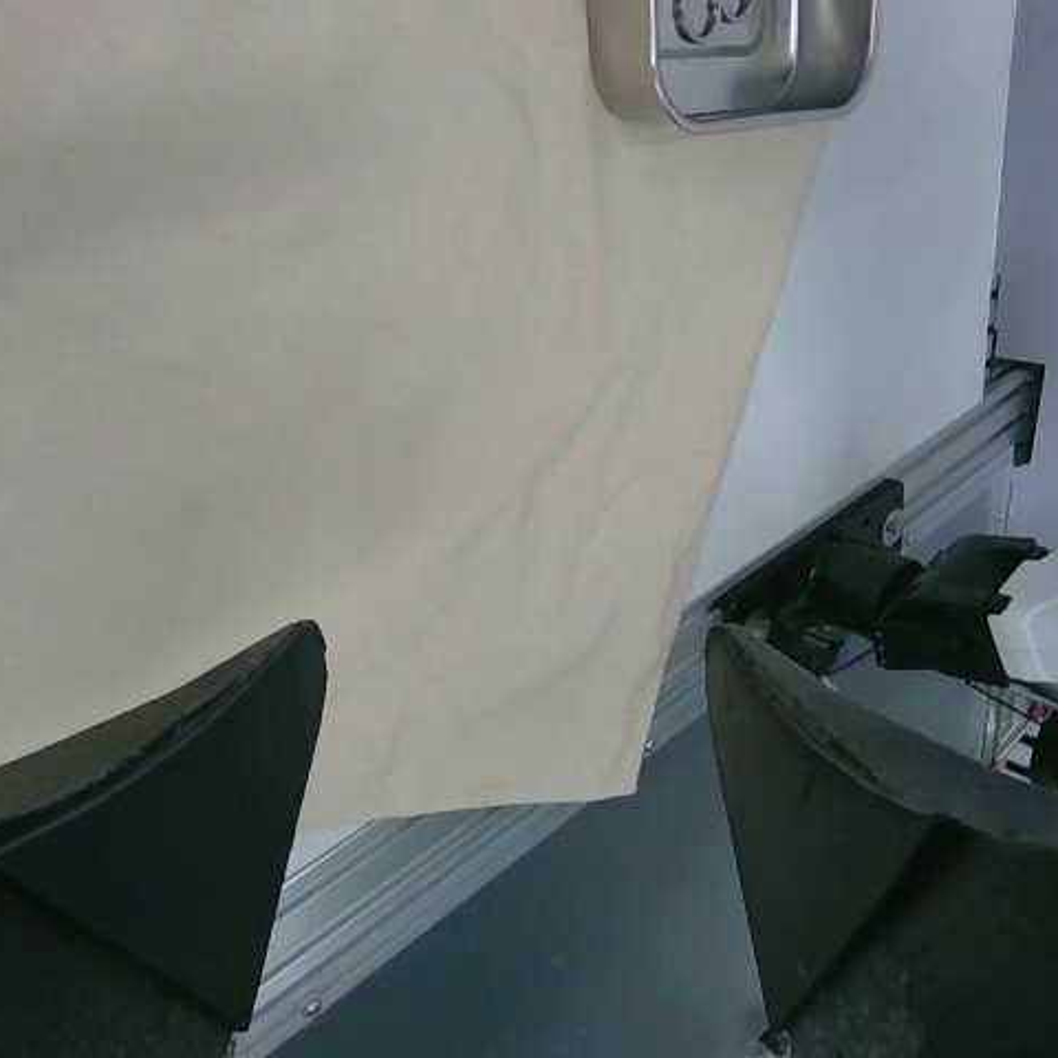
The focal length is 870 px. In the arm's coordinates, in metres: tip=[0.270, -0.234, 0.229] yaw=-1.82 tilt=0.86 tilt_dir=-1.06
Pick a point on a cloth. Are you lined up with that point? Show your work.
Cloth: at (270, 314)
Spot straight below the gripper: (155, 433)
Error right in the image ≈ 0.045 m
Error up in the image ≈ 0.038 m
Image right, in the arm's axes = (cos(yaw), sin(yaw)) = (cos(-1.82), sin(-1.82)) = (-0.247, -0.969)
Image up, in the arm's axes = (-sin(yaw), cos(yaw)) = (0.969, -0.247)
Move = error right × image right + error up × image up = 0.045 × (-0.247, -0.969) + 0.038 × (0.969, -0.247) = (0.026, -0.053) m
Target = tip + move = (0.270, -0.234) + (0.026, -0.053) = (0.296, -0.287) m
Length of the move = √(0.026² + (-0.053)²) = 0.059 m
Lined up (within 0.02 m)? 0.059 ≥ 0.02, so no
